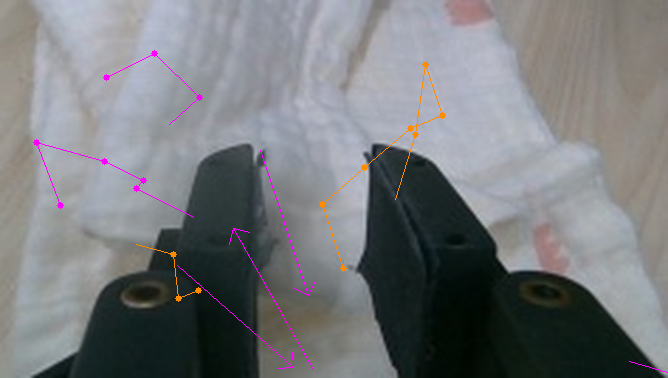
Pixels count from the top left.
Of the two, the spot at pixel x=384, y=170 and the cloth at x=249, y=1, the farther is the cloth at x=249, y=1.
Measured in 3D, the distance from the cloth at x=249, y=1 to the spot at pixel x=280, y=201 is 0.04 metres.
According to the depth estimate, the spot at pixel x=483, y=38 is 0.20 metres from the camera.
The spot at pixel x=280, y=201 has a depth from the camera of 0.12 metres.
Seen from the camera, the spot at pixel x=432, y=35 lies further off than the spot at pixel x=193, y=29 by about 0.08 metres.
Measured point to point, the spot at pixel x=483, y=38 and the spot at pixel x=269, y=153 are 0.11 metres apart.
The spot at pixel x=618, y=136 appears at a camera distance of 0.19 metres.
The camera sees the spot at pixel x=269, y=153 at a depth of 0.12 metres.
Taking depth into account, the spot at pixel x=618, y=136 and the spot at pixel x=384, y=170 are 0.12 metres apart.
